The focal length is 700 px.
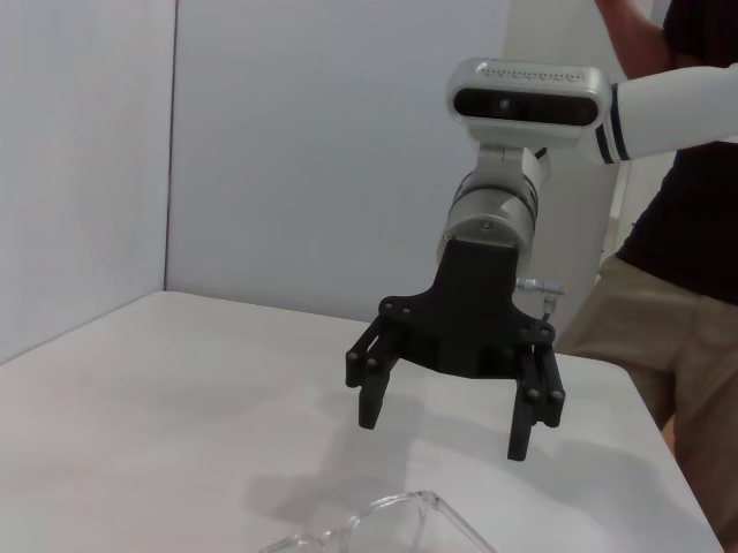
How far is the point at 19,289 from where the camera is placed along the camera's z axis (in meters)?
0.631

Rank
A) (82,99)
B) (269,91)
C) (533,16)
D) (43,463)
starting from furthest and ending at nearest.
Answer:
(533,16) > (269,91) > (82,99) > (43,463)

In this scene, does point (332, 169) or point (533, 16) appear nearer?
point (332, 169)

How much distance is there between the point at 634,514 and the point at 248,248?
1.867 feet

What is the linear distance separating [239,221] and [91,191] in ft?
0.722

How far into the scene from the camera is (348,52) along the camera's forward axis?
0.864 meters

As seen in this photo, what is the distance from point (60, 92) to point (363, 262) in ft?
1.337

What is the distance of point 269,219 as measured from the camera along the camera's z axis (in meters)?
0.909

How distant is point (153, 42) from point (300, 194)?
0.804 ft

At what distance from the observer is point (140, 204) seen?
2.721ft

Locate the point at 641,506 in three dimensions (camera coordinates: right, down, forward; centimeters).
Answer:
(21.0, 17.0, 53.2)

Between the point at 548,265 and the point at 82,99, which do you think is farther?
the point at 548,265

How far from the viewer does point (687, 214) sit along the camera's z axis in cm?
94.8

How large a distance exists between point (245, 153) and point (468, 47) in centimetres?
30.5

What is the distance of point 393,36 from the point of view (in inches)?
33.72

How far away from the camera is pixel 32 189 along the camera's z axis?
2.078 ft

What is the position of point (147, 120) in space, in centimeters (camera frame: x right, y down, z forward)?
(-24.9, -18.6, 82.3)

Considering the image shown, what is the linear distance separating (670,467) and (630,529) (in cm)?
12.4

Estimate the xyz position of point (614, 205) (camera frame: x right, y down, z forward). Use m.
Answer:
(0.621, -0.182, 1.738)

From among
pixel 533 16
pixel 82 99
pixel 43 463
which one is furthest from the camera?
pixel 533 16

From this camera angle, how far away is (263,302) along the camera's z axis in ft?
3.044

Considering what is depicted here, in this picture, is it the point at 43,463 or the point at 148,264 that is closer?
the point at 43,463

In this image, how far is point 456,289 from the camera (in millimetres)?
393
